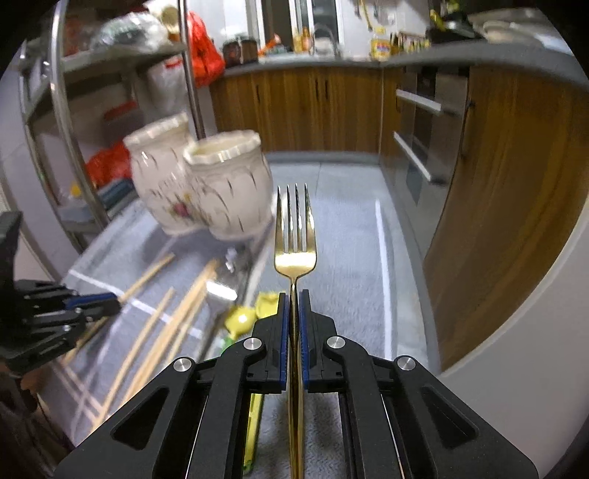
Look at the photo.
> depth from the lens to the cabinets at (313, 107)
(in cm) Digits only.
131.9
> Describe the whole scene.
A gripper with dark fingers is holding a fork upright over a grey surface in a kitchen. Long thin sticks, other utensils and two pale patterned pots are on the surface. Behind them are wooden cabinets, a counter and a metal shelf rack.
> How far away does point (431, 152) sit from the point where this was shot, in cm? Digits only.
59.2
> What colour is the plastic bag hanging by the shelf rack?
Red-orange.
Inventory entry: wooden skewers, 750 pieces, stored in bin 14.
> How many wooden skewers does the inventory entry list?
750 pieces.
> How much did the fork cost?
Can't tell from the photo.
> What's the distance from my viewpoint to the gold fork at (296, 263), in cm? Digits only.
13.9
